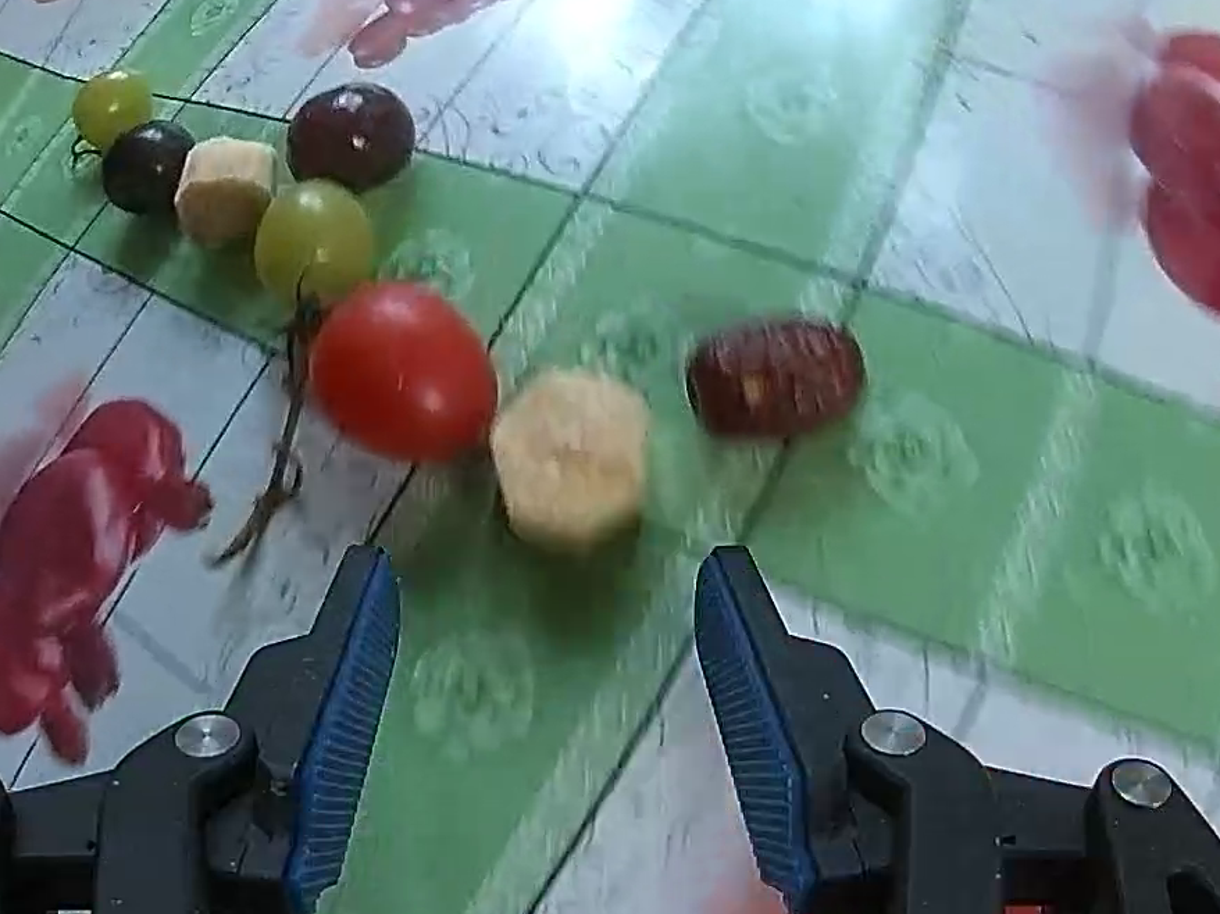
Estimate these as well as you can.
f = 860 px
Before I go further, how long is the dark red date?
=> 3.0 cm
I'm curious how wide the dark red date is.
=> 2.1 cm
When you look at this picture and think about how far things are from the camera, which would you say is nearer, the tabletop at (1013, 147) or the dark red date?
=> the dark red date
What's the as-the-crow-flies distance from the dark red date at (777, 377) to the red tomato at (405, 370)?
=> 6.2 cm
